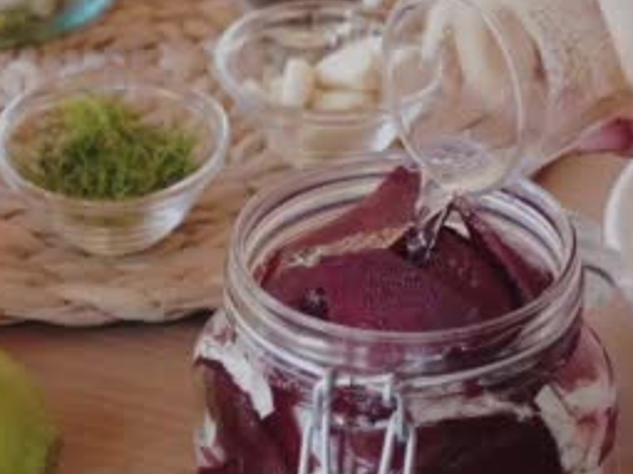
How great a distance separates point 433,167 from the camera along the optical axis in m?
0.61

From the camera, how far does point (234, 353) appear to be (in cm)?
61

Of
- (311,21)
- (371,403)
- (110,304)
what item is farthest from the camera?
(311,21)

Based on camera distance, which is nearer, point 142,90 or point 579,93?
point 579,93

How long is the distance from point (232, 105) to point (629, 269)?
31cm

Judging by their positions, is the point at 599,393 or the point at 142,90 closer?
the point at 599,393

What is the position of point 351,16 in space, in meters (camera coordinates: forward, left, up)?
(1.01, -0.02, 0.13)

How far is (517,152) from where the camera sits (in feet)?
1.91

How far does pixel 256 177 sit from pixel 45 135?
11 centimetres

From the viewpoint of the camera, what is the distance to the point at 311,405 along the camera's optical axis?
566mm

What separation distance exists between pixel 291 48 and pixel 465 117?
0.41 metres

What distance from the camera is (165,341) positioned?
782 mm

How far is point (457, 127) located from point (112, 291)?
0.81 ft

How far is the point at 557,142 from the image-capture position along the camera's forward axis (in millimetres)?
593

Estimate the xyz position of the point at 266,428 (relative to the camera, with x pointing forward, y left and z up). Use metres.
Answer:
(0.59, 0.02, -0.07)

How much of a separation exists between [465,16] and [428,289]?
96mm

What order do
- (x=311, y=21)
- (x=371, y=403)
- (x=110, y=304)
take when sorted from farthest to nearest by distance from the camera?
1. (x=311, y=21)
2. (x=110, y=304)
3. (x=371, y=403)

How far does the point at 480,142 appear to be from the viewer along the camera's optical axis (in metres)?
0.60

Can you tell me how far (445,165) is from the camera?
61cm

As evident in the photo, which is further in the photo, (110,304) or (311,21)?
(311,21)

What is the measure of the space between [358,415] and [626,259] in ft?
0.77

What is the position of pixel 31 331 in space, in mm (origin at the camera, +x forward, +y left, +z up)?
(792, 132, -44)

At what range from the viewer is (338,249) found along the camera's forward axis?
24.1 inches
